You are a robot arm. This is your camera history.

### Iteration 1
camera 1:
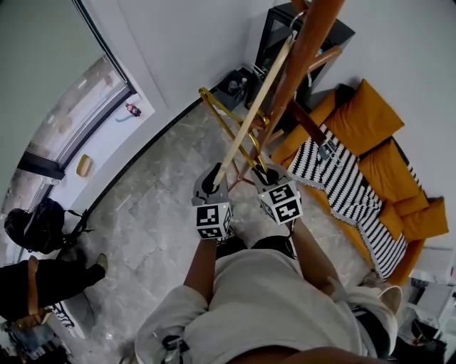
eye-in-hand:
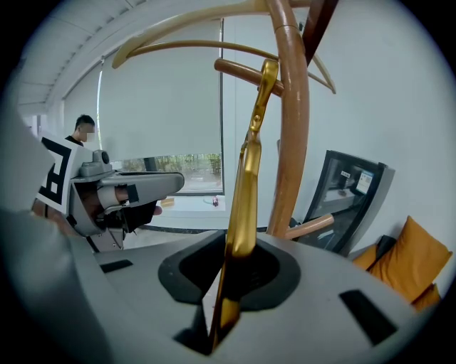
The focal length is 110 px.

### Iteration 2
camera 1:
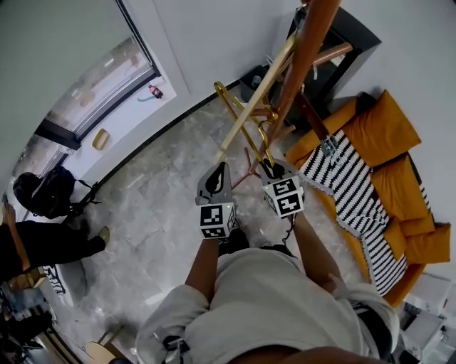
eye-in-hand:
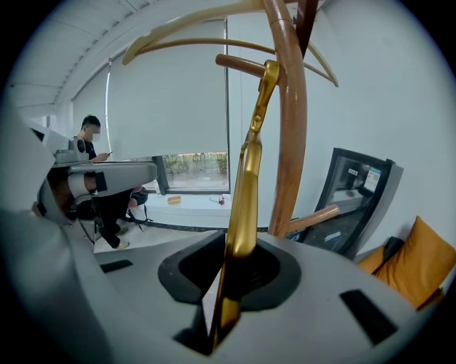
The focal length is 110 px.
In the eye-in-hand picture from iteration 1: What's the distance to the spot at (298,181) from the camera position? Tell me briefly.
The depth of the spot at (298,181) is 123 mm.
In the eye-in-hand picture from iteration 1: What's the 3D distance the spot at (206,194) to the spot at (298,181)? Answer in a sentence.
Going straight from the spot at (206,194) to the spot at (298,181) covers 1258 mm.
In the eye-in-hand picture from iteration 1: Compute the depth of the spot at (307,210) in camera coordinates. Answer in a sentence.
The distance from the camera to the spot at (307,210) is 1158 mm.
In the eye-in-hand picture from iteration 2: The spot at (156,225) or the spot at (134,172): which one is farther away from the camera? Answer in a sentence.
For the spot at (156,225) versus the spot at (134,172), the deeper object is the spot at (156,225).
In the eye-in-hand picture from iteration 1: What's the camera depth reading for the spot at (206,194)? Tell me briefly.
The depth of the spot at (206,194) is 1305 mm.
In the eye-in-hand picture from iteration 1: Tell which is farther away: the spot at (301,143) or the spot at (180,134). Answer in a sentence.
Looking at the spot at (301,143) and the spot at (180,134), the one further back is the spot at (180,134).
